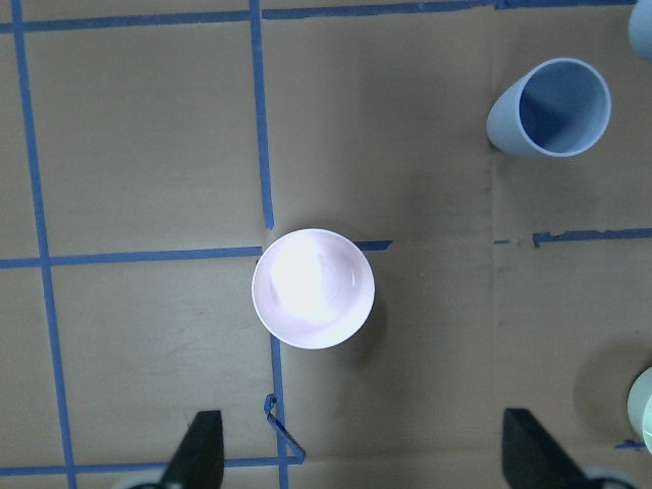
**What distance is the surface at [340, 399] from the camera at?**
The surface at [340, 399] sits about 52.1 centimetres away.

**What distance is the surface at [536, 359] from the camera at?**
The surface at [536, 359] sits about 51.5 centimetres away.

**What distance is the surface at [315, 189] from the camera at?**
The surface at [315, 189] sits about 49.2 centimetres away.

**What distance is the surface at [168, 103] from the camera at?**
The surface at [168, 103] sits about 48.1 centimetres away.

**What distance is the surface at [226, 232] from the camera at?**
The surface at [226, 232] sits about 49.8 centimetres away.

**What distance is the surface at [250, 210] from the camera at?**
The surface at [250, 210] sits about 49.5 centimetres away.

